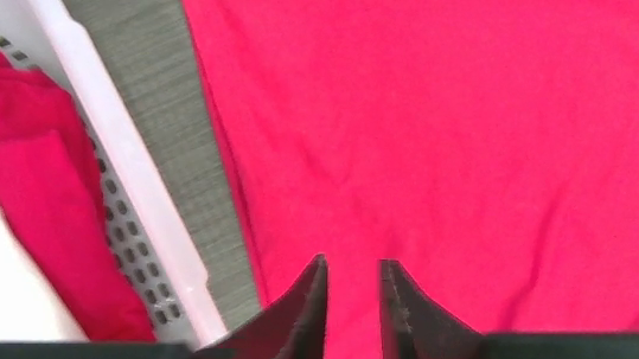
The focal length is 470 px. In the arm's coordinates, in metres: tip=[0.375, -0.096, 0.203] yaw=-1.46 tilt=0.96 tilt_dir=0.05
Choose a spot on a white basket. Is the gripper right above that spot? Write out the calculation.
White basket: pixel (181, 297)
Where the gripper would land: (333, 255)
Offset right in the image ≈ -0.077 m
Offset up in the image ≈ -0.019 m
Image right, in the arm's axes = (cos(yaw), sin(yaw)) = (cos(-1.46), sin(-1.46)) = (0.111, -0.994)
Image up, in the arm's axes = (-sin(yaw), cos(yaw)) = (0.994, 0.111)
Move = offset right · image right + offset up · image up = -0.077 · (0.111, -0.994) + (-0.019) · (0.994, 0.111) = (-0.027, 0.074) m
Target = tip + move = (0.375, -0.096) + (-0.027, 0.074) = (0.348, -0.022) m
Distance to move = √((-0.027)² + 0.074²) = 0.079 m
Lined up (within 0.02 m)? 0.079 ≥ 0.02, so no
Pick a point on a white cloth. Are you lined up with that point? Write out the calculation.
White cloth: pixel (26, 312)
Where the gripper would land: (333, 255)
Offset right in the image ≈ -0.168 m
Offset up in the image ≈ -0.030 m
Image right, in the arm's axes = (cos(yaw), sin(yaw)) = (cos(-1.46), sin(-1.46)) = (0.111, -0.994)
Image up, in the arm's axes = (-sin(yaw), cos(yaw)) = (0.994, 0.111)
Move = offset right · image right + offset up · image up = -0.168 · (0.111, -0.994) + (-0.030) · (0.994, 0.111) = (-0.048, 0.164) m
Target = tip + move = (0.375, -0.096) + (-0.048, 0.164) = (0.327, 0.068) m
Distance to move = √((-0.048)² + 0.164²) = 0.171 m
Lined up (within 0.02 m)? 0.171 ≥ 0.02, so no
